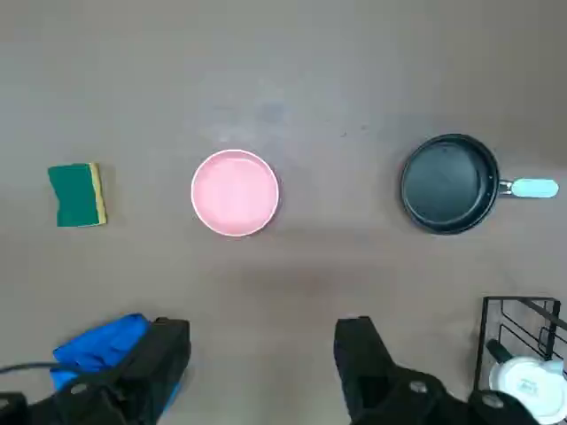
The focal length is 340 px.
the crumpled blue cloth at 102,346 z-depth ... 60.3 centimetres.
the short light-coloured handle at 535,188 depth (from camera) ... 54.1 centimetres.
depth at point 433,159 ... 57.0 centimetres.
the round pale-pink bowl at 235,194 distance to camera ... 55.9 centimetres.
